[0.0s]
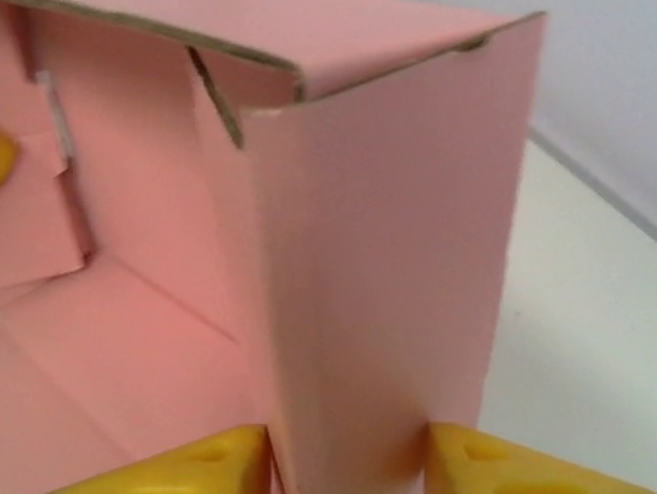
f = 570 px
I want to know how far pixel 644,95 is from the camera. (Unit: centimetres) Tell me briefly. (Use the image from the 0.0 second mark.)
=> Estimated at 46.8 cm.
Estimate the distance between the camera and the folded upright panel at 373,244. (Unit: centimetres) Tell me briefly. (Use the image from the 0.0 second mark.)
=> Close to 7.1 cm.
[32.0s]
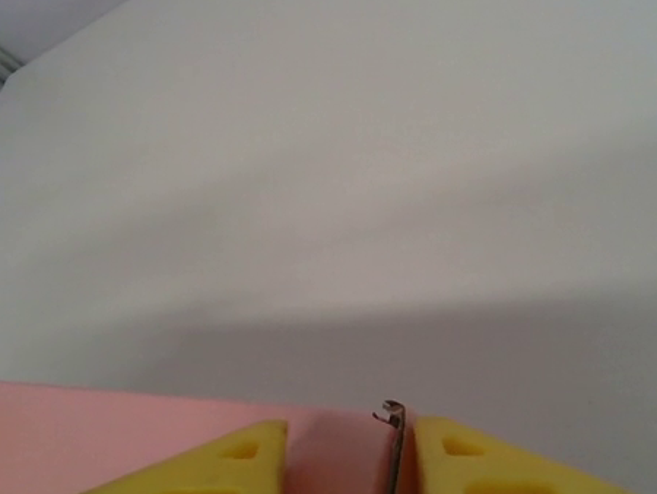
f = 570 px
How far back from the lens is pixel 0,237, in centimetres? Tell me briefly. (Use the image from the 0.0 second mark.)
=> Approximately 18.8 cm.
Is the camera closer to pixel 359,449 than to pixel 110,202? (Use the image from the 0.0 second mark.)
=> yes
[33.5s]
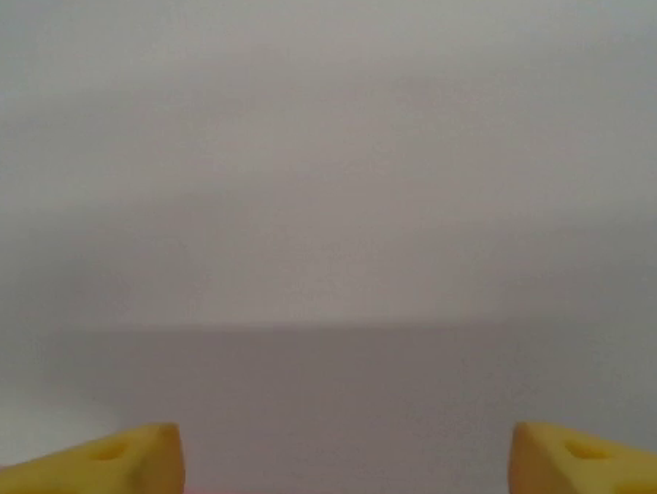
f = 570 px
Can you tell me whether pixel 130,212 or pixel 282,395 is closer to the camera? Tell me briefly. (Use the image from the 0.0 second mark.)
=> Pixel 282,395 is the nearer one.
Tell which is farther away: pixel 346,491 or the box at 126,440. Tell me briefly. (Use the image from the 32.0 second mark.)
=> The box at 126,440, I'd say.
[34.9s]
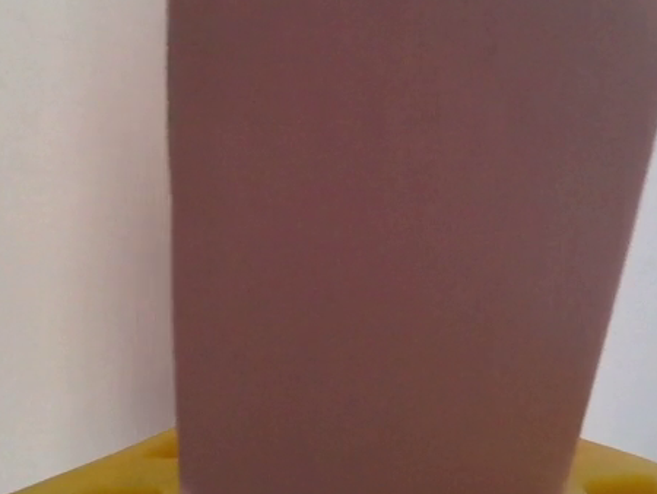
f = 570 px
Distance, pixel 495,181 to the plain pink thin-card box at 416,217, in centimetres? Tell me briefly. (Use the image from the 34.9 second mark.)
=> approx 0.8 cm
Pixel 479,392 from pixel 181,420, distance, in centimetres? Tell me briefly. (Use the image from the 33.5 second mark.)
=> I get 12.1 cm.
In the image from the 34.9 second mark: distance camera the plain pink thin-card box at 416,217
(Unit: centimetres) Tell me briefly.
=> I'd say 5.3 cm.
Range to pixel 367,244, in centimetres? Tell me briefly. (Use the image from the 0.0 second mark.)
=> Estimated at 7.0 cm.
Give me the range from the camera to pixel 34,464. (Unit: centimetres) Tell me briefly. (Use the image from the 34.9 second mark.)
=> 14.9 cm from the camera.
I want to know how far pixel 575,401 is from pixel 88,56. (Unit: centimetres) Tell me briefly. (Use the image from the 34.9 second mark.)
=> Close to 11.3 cm.
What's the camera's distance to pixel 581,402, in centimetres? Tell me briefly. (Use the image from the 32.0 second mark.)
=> Roughly 16.6 cm from the viewpoint.
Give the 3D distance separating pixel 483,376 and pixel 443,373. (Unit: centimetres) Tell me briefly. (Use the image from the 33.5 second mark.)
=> Around 1.4 cm, point to point.
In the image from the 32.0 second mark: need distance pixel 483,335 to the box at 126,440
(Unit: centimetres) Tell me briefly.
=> Around 12.0 cm.
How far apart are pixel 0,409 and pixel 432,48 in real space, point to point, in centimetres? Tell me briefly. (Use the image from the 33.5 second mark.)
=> ~27.0 cm
